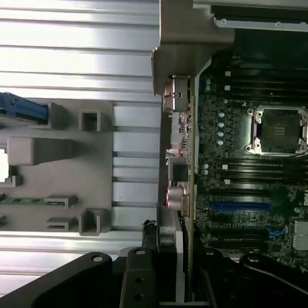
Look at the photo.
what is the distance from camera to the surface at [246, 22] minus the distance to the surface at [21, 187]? Approximately -0.172 m.
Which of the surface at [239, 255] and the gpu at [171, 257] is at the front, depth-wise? The gpu at [171, 257].
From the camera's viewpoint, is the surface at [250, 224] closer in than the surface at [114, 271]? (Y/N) N.
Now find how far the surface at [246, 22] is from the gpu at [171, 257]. Approximately 0.216 m.
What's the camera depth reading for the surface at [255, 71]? Approximately 0.373 m.
